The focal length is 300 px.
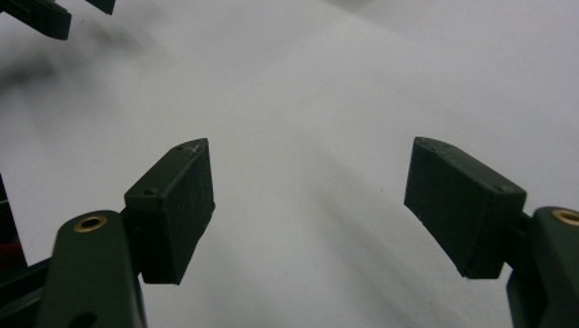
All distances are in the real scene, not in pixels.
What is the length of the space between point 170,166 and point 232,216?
96 mm

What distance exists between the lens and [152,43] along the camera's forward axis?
0.29 metres

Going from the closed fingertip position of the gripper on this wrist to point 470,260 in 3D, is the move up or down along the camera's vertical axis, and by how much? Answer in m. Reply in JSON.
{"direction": "down", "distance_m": 0.019}

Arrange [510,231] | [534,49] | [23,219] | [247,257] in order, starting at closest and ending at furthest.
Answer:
[510,231] < [247,257] < [534,49] < [23,219]

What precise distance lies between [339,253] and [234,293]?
5.8cm

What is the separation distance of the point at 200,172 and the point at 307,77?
0.15 metres

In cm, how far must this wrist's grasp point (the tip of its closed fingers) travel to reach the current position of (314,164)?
6.8

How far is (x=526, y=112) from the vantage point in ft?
0.54

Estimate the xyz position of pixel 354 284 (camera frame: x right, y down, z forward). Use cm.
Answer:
(3.1, 5.8, 14.2)

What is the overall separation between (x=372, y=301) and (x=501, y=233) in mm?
79

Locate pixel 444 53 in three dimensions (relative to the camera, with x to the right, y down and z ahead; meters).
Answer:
(0.105, -0.074, 0.200)

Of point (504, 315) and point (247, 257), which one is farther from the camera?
point (247, 257)

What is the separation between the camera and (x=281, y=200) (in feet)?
0.57

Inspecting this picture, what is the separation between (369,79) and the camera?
0.20 meters

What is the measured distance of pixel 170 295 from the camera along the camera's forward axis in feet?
0.52

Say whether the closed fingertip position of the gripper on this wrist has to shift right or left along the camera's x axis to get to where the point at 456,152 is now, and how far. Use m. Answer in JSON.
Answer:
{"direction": "right", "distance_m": 0.042}

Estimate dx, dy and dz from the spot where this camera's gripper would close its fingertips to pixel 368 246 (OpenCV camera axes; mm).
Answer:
(31, 35, 37)

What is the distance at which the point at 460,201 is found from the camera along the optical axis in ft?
0.26

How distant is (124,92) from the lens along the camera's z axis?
0.851 feet

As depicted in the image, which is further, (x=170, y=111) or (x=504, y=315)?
(x=170, y=111)

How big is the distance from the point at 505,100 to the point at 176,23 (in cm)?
29.0

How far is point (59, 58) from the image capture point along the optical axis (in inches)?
12.43

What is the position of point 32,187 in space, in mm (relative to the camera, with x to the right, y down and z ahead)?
(-196, 18, 225)

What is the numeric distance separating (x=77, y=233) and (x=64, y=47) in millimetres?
360

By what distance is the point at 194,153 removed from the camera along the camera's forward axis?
0.298ft

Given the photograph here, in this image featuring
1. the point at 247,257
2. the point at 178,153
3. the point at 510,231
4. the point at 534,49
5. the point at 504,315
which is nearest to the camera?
the point at 510,231

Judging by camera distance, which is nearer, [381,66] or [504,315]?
[504,315]
